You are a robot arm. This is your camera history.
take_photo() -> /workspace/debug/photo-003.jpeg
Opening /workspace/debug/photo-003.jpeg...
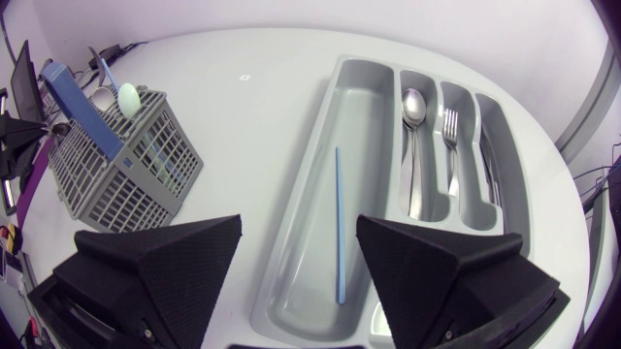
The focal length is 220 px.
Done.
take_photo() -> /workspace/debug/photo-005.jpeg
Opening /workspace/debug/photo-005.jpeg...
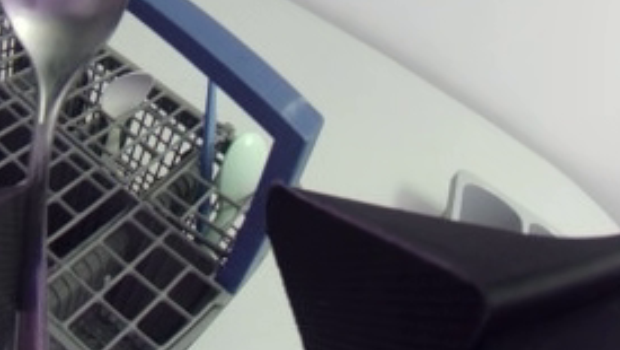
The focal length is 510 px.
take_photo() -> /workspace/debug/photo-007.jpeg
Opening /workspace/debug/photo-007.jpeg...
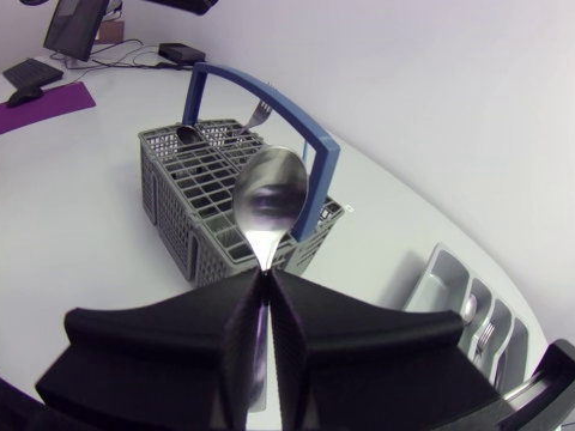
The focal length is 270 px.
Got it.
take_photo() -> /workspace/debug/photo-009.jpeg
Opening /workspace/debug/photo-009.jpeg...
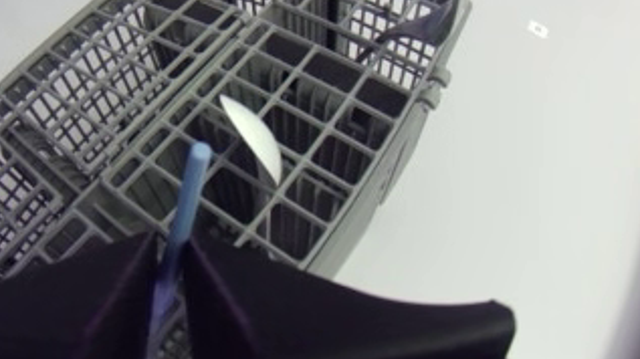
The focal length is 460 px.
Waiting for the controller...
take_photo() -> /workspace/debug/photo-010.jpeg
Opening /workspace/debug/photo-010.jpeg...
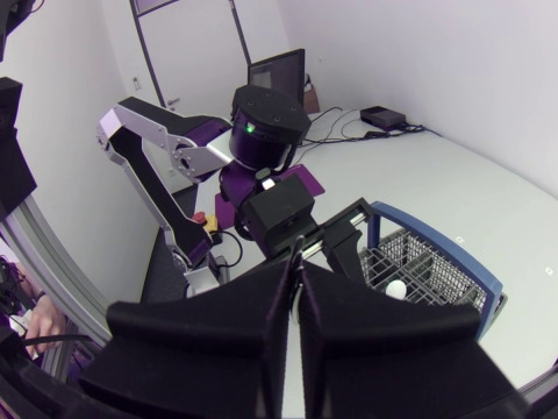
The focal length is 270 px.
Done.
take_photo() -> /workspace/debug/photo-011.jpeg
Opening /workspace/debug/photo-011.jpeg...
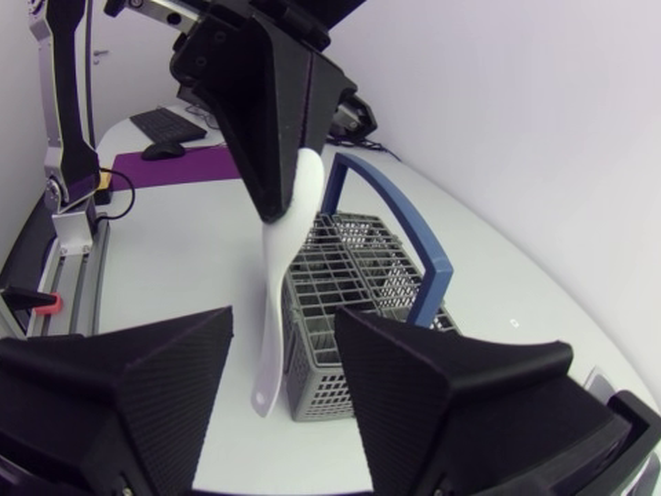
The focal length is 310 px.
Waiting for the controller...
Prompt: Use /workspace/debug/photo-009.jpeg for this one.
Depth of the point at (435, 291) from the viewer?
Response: I'd say 24.8 cm.

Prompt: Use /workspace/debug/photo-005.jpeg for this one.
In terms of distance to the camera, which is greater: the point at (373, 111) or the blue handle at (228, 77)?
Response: The point at (373, 111) is further away.

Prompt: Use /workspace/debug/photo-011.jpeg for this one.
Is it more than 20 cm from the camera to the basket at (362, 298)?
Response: yes

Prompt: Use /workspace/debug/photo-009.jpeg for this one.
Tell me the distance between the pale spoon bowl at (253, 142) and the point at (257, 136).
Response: Straight line: 0.2 cm.

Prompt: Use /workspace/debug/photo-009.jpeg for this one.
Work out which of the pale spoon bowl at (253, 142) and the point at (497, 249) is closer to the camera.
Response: Looks like the pale spoon bowl at (253, 142).

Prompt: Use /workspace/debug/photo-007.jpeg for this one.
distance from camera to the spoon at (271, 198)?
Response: I'd estimate 10.6 cm.

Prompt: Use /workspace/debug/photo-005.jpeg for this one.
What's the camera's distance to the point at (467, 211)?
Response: It's roughly 48.4 cm from the lens.

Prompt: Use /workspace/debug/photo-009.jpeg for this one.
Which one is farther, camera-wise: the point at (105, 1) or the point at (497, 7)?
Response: I'd go with the point at (497, 7).

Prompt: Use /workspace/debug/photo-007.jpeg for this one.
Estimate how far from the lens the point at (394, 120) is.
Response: Depth: 65.1 cm.

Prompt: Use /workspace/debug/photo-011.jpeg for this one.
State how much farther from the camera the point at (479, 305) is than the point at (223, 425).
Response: The point at (479, 305) is 23.5 cm farther back.

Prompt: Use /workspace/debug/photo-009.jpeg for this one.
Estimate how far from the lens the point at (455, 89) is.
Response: 31.3 cm or so.

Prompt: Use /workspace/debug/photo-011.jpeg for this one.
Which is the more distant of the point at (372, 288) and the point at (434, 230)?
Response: It would be the point at (434, 230).

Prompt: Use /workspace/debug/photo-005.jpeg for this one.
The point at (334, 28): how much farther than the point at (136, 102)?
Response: 44.4 cm more distance.

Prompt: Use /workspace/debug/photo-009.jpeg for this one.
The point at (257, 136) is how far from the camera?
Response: Maybe 12.1 cm.

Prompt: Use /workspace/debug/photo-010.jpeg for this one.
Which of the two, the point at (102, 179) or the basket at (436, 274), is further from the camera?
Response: The point at (102, 179) is the more distant one.

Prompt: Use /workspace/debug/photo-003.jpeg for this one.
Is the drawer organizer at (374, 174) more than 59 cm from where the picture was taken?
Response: no

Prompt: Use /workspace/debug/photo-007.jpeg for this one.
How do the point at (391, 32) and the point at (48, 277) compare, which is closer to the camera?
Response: The nearer one is the point at (48, 277).

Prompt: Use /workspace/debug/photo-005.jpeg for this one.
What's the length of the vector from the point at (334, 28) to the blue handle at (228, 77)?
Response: About 56.8 cm, straight-line.

